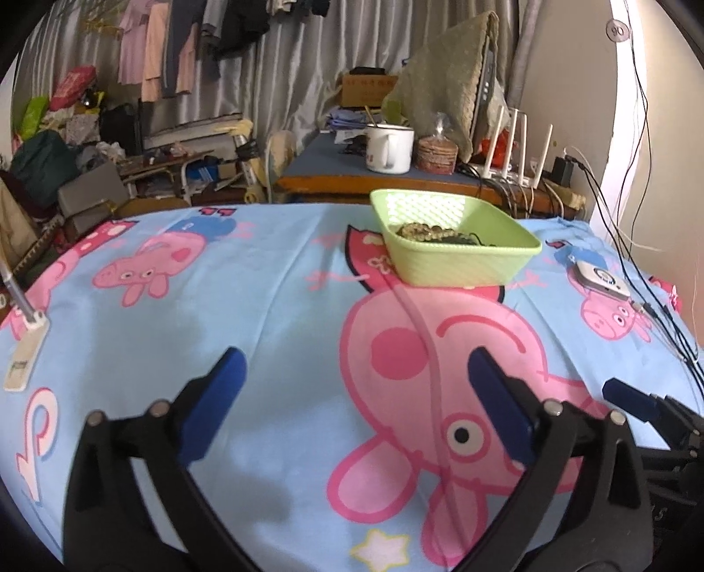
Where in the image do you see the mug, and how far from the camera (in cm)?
390,147, 42.9 centimeters

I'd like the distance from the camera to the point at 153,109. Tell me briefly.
Close to 125.8 centimeters.

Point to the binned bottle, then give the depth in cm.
I can't answer that: there isn't a binned bottle in the photo.

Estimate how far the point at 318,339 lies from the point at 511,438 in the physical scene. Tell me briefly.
Around 15.1 centimeters.

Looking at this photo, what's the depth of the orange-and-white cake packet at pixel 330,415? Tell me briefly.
No orange-and-white cake packet in view, so I can't say.

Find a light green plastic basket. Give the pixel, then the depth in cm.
466,263, 22.9 centimeters

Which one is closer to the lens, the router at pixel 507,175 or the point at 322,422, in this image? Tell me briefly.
Should be the point at 322,422.

